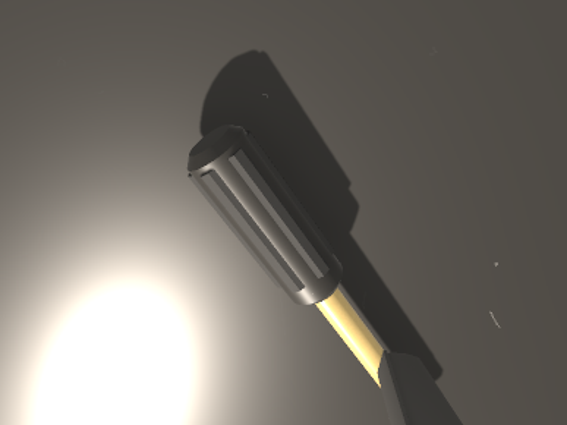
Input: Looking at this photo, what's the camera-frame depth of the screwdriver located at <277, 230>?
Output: It's 0.156 meters away.
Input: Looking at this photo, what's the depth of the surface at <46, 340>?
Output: It's 0.195 meters away.
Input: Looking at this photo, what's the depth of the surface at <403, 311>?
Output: It's 0.199 meters away.
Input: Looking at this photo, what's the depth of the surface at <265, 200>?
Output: It's 0.151 meters away.
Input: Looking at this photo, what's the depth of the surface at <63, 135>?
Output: It's 0.159 meters away.
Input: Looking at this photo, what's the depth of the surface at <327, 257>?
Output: It's 0.167 meters away.
